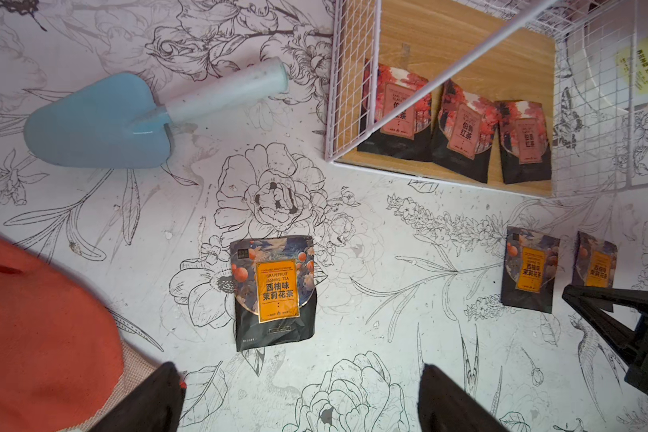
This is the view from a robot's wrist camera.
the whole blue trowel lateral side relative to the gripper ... left
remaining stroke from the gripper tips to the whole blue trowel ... 159 mm
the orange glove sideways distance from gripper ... 193 mm to the left
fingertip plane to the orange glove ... 79 mm
